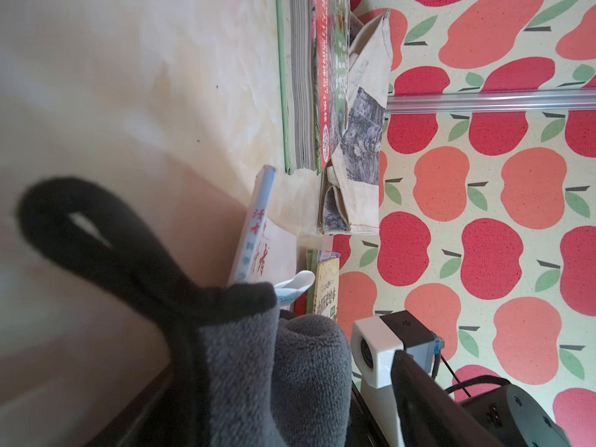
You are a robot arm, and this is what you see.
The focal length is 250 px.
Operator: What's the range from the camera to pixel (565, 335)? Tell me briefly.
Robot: The distance from the camera to pixel (565, 335) is 23.1 in.
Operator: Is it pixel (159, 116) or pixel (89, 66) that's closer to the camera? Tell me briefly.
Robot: Comparing how far pixel (159, 116) and pixel (89, 66) are from the camera, the nearer is pixel (89, 66).
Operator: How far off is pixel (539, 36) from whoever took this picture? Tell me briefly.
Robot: The distance between the lens and pixel (539, 36) is 18.3 in.
